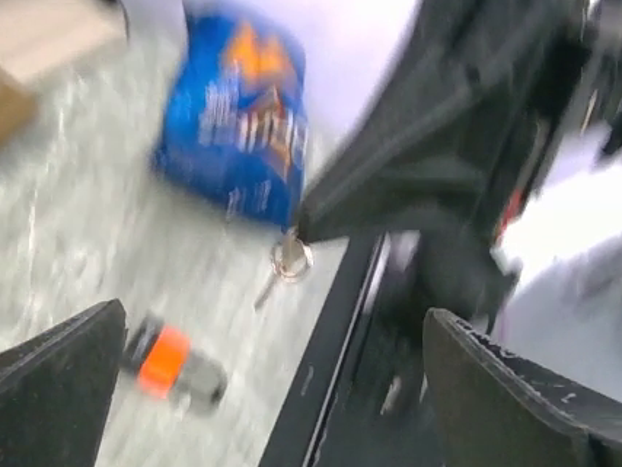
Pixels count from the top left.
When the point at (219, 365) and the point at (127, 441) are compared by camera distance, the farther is the point at (219, 365).
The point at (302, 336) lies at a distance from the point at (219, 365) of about 0.091 meters.
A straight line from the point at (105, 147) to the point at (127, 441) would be 0.289 meters long.
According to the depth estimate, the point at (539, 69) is 0.207 meters from the camera.
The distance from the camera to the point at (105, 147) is 0.551 meters.
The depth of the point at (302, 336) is 0.524 meters.
